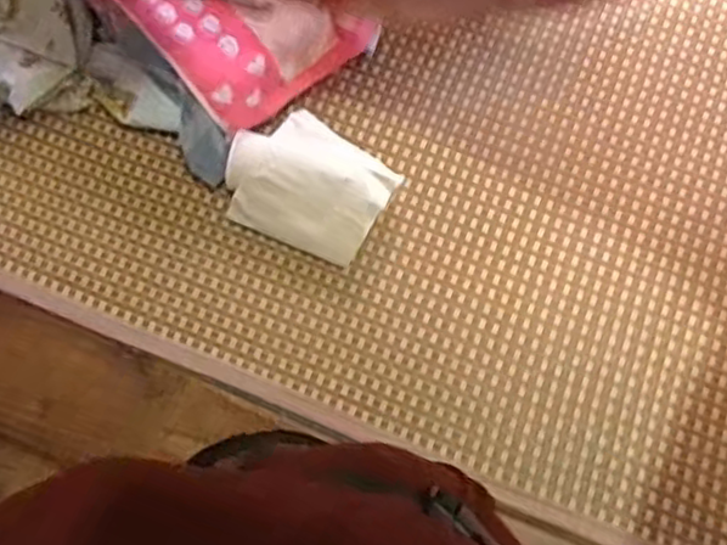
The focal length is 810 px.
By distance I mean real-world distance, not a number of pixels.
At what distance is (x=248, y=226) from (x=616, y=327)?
0.348 metres

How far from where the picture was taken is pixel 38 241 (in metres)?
0.811

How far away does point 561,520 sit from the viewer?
70.1cm

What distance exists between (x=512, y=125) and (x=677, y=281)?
21.3 centimetres

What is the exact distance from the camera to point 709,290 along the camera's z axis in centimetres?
72.6

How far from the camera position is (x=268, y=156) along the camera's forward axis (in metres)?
0.732

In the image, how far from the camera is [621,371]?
72.2 cm

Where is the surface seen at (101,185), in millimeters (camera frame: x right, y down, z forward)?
(-251, -88, 805)

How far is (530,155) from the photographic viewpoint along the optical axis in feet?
2.534

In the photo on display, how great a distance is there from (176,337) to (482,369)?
278mm

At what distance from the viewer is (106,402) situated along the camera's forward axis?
29.14 inches

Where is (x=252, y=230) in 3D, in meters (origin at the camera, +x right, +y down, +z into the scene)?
(-0.101, -0.043, 0.769)

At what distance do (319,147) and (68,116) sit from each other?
0.885ft

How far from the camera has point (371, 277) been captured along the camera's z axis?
0.764m

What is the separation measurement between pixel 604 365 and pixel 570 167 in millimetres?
186

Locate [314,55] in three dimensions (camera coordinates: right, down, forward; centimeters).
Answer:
(-4.5, -20.4, 74.3)

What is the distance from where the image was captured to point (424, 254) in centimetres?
76.3

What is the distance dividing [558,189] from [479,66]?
0.151 metres
